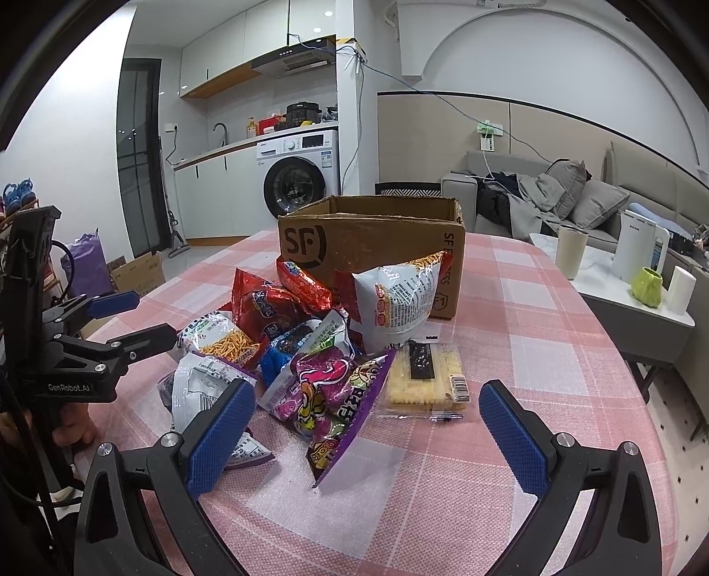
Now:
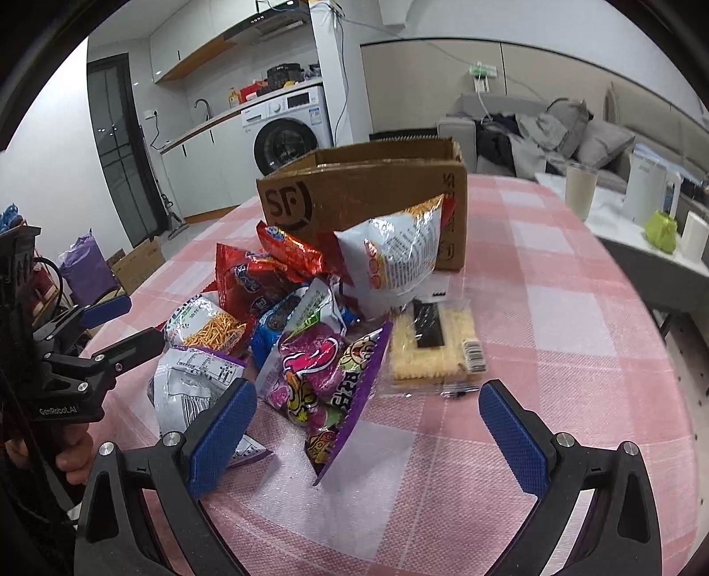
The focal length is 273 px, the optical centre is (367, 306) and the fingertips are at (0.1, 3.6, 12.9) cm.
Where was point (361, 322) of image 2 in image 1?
[362, 355]
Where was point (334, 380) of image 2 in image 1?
[343, 393]
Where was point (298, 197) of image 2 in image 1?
[314, 238]
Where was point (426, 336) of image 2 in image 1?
[419, 370]
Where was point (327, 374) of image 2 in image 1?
[337, 388]
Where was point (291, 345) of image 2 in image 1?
[306, 363]
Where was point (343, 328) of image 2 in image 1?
[352, 353]
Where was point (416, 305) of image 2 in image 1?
[411, 345]
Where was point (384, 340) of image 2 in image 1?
[387, 365]
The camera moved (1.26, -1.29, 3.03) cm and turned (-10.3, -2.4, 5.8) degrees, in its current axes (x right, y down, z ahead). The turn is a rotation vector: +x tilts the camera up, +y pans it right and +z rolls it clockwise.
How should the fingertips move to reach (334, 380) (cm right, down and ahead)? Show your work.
Same point in image 1: (343, 393)
Lens distortion: small
With the camera's turn undone = (343, 393) rotated by (10.3, 2.4, -5.8) degrees = (361, 343)
Shift in y = 343 − 380 = -37 px
Pixels from centre = 343 − 306 = 37 px
Depth = (focal length × move down − pixels from centre × move ahead) ÷ shift = (273 × (-1.29) − 37 × 3.03) ÷ (-37) = (-352.17 − 112.11) ÷ (-37) = -464.28 ÷ (-37) = 12.5 cm
Right of the camera = (x − centre x) × depth ÷ focal length = (334 − 367) × 12.5 ÷ 273 = -1.5 cm
Down from the camera = (y − centre y) × depth ÷ focal length = (380 − 306) × 12.5 ÷ 273 = 3.4 cm
Offset = (right, down, depth) − fingertips = (-1.5, 3.4, 12.5) − (0.1, 3.6, 12.9) = (-1.6, -0.2, -0.4) cm
Is that point where the fingertips would close? yes
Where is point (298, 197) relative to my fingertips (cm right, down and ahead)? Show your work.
Same point in image 1: (314, 238)
Lens distortion: too large to triangulate
Depth by eye ≈ 26.4 cm
Right of the camera ≈ -7.3 cm
Down from the camera ≈ -11.5 cm
Offset = (right, down, depth) − fingertips = (-7.3, -11.5, 26.4) − (0.1, 3.6, 12.9) = (-7.4, -15.1, 13.5) cm
Is that point where the fingertips would close? no
